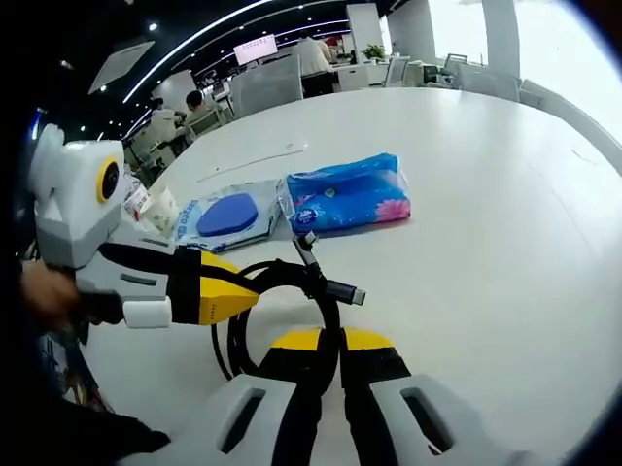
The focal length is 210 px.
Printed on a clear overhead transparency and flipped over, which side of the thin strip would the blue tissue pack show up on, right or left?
left
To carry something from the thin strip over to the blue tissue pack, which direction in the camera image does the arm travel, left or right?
right
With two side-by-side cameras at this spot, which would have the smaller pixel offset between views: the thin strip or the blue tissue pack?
the thin strip
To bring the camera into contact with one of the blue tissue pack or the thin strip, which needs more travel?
the thin strip
